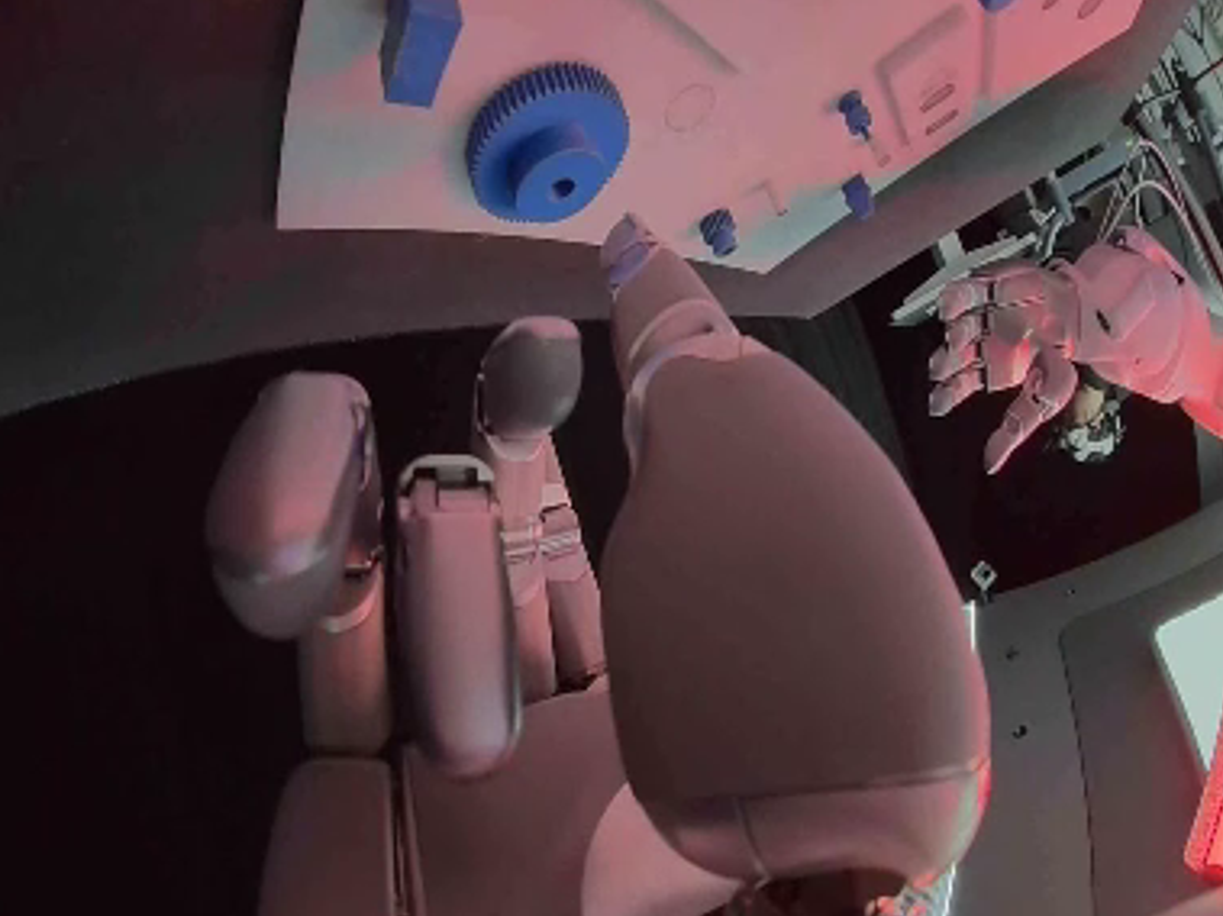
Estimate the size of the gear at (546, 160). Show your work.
Real size ≈ 4.4 cm
Endpoints: (546, 66), (546, 220)
Apparent size = 220 - 66 = 154 px
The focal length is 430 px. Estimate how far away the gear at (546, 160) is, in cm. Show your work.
Depth = focal length * real size / apparent size = 430 * 4.4 / 154 = 12.3 cm
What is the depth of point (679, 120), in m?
0.17
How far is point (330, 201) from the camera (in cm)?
12.4
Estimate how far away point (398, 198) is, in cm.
14.0
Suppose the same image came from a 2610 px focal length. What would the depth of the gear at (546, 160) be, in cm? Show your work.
Depth = focal length * real size / apparent size = 2610 * 4.4 / 154 = 74.6 cm
